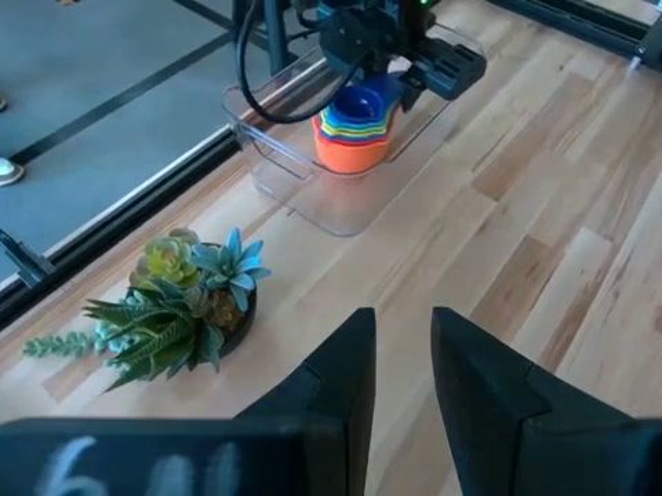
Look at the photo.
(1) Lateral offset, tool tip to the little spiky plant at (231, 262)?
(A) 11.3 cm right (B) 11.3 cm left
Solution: B
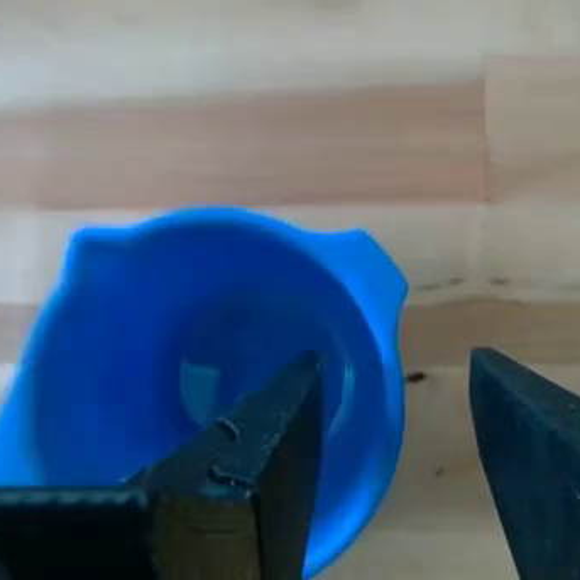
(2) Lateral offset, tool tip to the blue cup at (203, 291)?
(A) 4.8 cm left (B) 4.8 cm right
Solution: A
